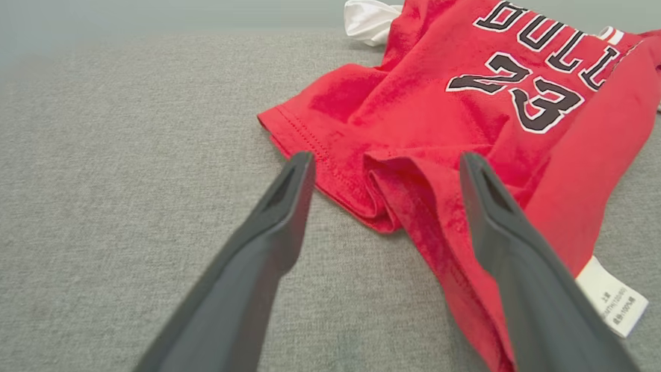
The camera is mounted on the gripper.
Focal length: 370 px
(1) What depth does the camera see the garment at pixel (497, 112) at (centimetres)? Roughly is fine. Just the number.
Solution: 23
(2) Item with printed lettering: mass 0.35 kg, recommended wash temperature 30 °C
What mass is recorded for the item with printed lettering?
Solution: 0.35 kg
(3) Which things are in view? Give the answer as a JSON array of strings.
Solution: ["red jersey", "white label", "white item at the top edge", "grey fabric surface", "two gripper fingers"]
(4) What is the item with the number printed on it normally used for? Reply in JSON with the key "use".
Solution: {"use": "being worn on the upper body, as sportswear or casual clothing"}
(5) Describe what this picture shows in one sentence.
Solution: A red Bulls jersey with the number 23 lies crumpled on a grey fabric surface, with two dark gripper fingers in the foreground.
